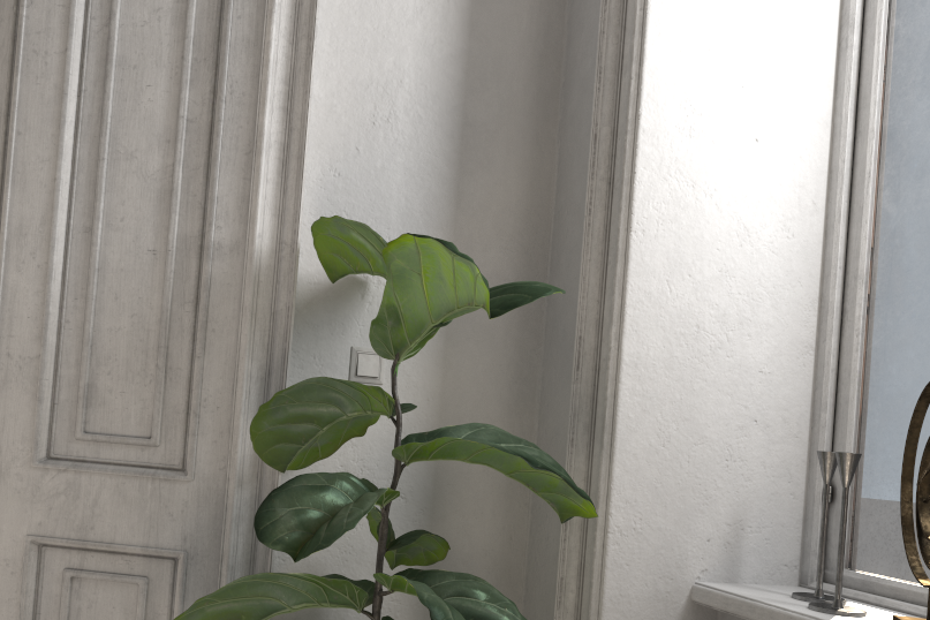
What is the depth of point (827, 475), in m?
1.930
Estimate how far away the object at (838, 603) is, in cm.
185.0
